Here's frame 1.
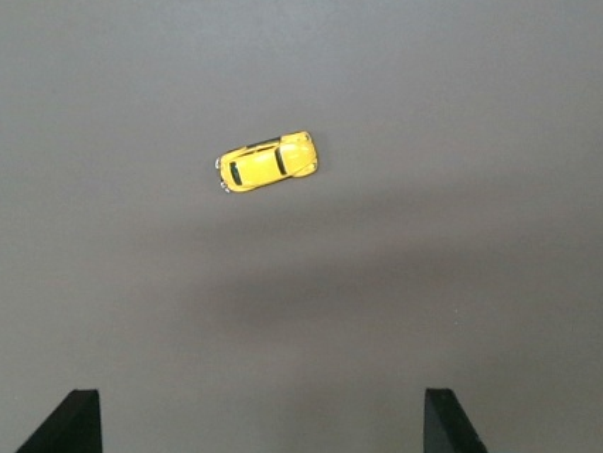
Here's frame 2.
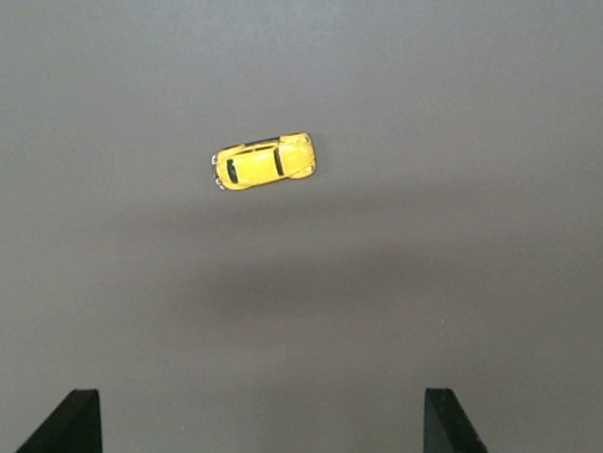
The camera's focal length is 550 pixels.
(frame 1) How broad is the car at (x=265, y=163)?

4 cm.

